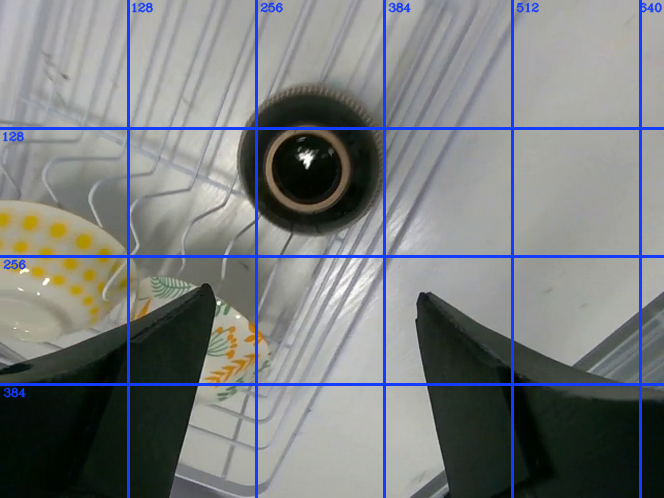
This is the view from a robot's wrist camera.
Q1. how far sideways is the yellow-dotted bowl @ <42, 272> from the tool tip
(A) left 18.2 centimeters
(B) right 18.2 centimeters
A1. A

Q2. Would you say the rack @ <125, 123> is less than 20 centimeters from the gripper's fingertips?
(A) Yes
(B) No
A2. B

